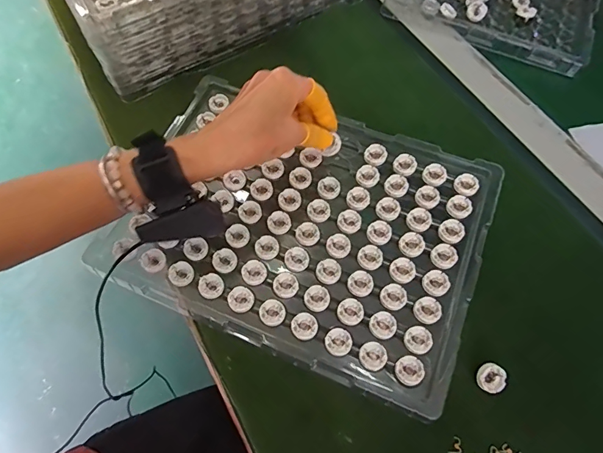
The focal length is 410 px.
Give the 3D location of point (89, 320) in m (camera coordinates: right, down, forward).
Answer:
(-0.565, 0.249, 1.080)

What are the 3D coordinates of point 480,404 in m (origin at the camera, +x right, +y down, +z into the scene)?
(0.147, 0.146, 0.347)

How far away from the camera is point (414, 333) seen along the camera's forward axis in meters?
0.364

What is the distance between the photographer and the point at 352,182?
1.421 feet

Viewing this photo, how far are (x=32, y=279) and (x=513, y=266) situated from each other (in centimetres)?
120.4

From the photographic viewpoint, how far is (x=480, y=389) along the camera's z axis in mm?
349

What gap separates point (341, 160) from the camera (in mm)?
444

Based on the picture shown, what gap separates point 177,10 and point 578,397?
0.524 meters

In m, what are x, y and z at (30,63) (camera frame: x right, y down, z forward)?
(-0.970, -0.582, 1.450)

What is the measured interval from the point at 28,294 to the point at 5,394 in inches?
10.07

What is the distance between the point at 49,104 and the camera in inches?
57.61

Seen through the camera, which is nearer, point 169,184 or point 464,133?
point 169,184

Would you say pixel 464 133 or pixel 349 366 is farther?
pixel 464 133

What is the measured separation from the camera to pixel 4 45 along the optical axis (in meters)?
1.544

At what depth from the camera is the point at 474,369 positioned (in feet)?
1.159

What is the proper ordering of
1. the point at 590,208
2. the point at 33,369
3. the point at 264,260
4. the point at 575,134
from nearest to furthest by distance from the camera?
the point at 264,260 → the point at 590,208 → the point at 575,134 → the point at 33,369

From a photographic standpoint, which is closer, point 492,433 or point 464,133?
point 492,433

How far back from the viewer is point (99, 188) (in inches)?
12.42

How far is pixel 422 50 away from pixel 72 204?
44.6 cm

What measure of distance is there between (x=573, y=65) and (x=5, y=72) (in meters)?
1.709

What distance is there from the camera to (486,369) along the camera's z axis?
1.151 ft

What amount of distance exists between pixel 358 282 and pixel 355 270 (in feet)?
0.041

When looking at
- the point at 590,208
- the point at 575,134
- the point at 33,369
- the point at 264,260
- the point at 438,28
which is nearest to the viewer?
the point at 264,260
